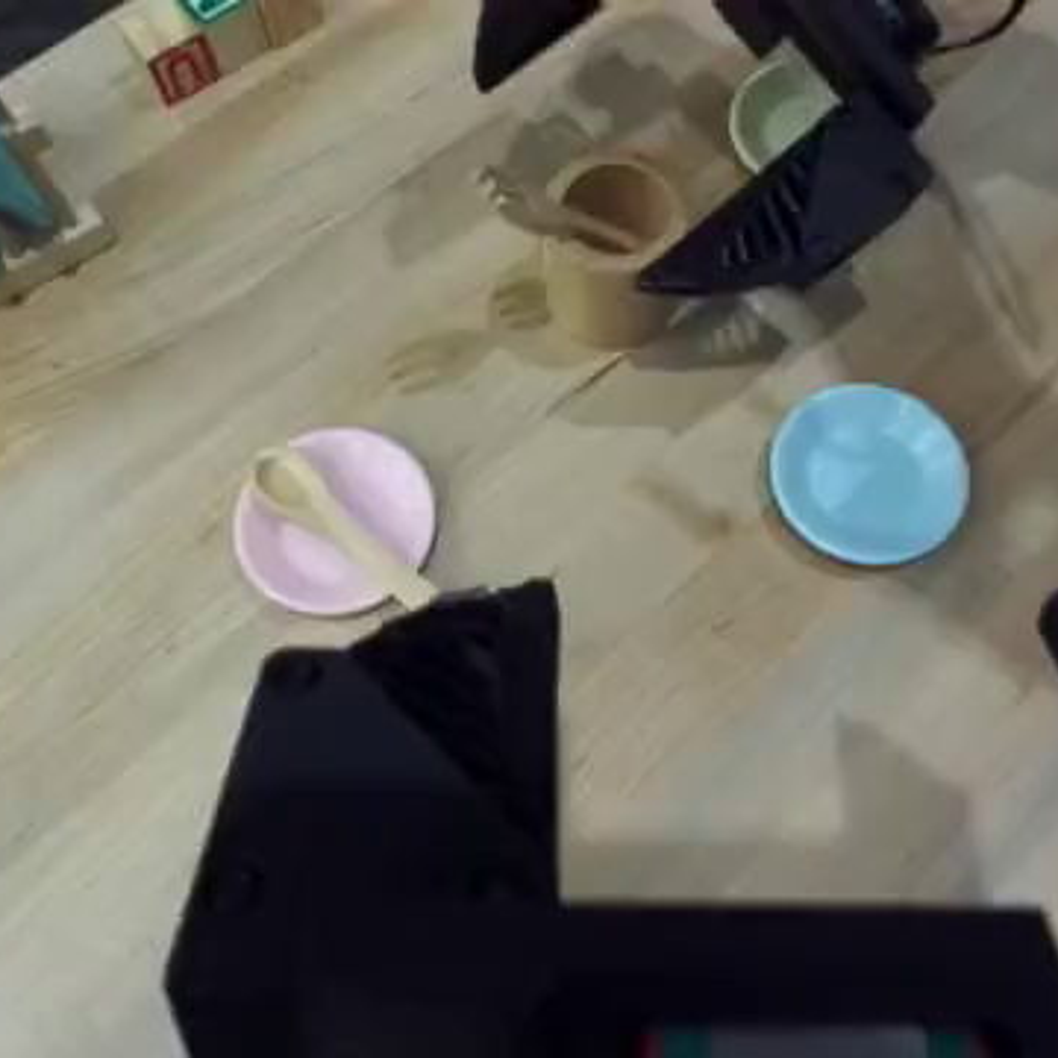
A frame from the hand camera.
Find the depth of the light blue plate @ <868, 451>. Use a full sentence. The range from the camera to the light blue plate @ <868, 451> is 44.0 centimeters.
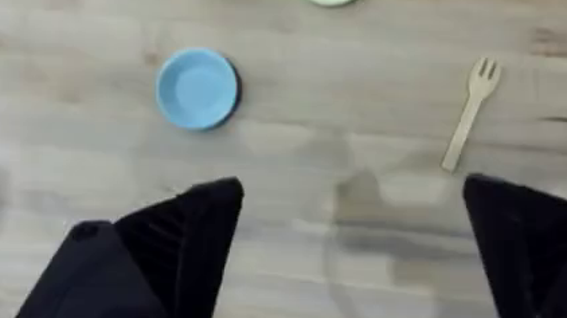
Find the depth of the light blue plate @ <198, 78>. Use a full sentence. The range from the camera to the light blue plate @ <198, 78> is 47.6 centimeters.
